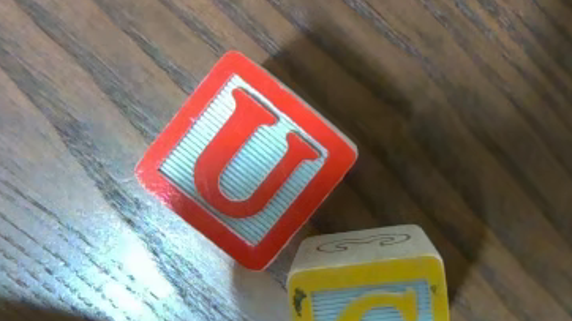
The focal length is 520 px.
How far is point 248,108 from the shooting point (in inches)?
3.73

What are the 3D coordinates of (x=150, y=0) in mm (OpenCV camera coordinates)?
(-30, -36, 127)

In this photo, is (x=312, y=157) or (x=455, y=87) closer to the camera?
(x=312, y=157)

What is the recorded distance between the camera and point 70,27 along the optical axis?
0.425ft

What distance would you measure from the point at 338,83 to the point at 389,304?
5.4cm

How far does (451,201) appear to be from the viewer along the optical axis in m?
0.121

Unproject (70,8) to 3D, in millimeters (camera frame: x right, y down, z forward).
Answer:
(-48, -34, 129)

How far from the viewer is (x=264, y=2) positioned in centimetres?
12.4

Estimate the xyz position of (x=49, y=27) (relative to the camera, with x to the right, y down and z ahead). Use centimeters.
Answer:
(-5.3, -3.0, 13.0)

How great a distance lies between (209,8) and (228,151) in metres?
0.045

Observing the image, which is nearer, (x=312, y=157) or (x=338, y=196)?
(x=312, y=157)

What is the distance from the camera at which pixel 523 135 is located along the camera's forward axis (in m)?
0.118

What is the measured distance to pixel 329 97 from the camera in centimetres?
12.3

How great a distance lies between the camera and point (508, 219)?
119 millimetres

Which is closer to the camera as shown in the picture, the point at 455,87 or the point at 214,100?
the point at 214,100

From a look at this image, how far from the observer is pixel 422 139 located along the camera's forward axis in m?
0.121

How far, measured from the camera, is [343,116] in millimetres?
123

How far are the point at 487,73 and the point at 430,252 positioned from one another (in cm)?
5.0

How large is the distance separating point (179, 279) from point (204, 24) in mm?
61

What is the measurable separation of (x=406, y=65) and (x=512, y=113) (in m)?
0.028
